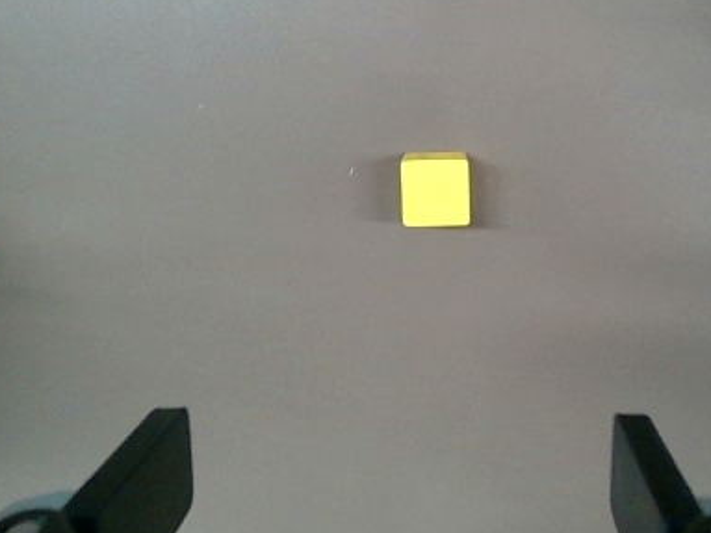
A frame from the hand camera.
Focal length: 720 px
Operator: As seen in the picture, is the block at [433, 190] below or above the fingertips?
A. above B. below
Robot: A
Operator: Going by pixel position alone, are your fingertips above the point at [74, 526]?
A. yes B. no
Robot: A
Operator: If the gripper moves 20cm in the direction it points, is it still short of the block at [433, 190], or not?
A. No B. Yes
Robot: B
